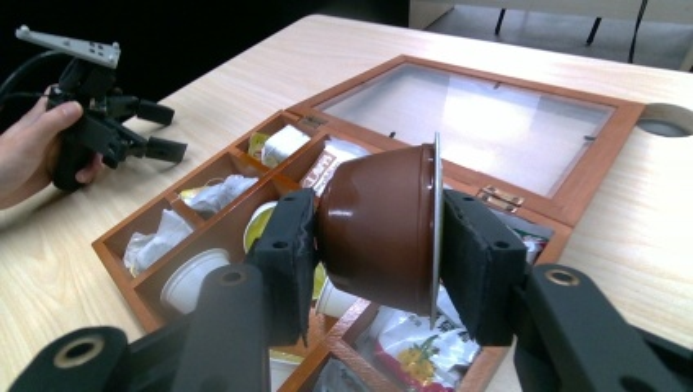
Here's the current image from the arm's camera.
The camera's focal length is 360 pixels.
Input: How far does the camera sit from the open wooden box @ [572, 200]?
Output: 21.7 cm.
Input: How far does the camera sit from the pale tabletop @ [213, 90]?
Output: 51.4 cm.
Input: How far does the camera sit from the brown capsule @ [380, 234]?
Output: 8.5 cm.
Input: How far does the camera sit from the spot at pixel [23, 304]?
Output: 30.3 cm.
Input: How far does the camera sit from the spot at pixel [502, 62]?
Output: 42.0 cm.
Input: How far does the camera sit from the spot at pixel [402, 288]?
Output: 8.6 cm.
